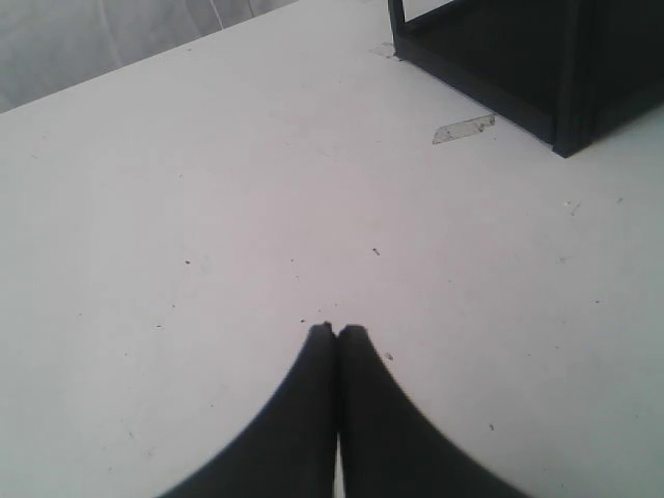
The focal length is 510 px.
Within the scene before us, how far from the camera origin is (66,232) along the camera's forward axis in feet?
1.325

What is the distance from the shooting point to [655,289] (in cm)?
24.3

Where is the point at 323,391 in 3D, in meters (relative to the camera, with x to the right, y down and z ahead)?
(-0.001, 0.028, 0.086)

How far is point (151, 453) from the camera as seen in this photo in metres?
0.239

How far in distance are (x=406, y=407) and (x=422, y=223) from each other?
24.2 centimetres

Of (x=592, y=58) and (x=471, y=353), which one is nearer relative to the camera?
(x=471, y=353)

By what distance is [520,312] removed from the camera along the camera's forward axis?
25.0 cm

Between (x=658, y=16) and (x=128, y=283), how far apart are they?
1.490 ft

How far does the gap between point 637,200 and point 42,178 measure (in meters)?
0.488

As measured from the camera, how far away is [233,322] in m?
0.290

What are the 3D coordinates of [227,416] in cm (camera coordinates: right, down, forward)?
(-4.9, 9.1, 24.5)

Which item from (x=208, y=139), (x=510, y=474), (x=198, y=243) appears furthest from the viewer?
(x=208, y=139)

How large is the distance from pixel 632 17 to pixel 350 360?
17.73 inches

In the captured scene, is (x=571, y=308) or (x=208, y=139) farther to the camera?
(x=208, y=139)

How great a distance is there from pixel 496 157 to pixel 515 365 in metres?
0.165

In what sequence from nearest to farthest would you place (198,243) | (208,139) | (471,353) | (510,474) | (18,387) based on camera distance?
1. (510,474)
2. (471,353)
3. (18,387)
4. (198,243)
5. (208,139)

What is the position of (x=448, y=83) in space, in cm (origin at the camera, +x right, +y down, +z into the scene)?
(9.9, -11.9, 42.9)

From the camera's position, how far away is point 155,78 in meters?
0.631

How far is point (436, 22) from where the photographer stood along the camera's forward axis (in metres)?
0.488

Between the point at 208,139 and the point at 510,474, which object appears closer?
the point at 510,474

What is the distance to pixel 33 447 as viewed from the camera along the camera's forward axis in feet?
0.844

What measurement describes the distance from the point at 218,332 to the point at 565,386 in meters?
0.176

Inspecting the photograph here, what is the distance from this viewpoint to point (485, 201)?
31.8 centimetres
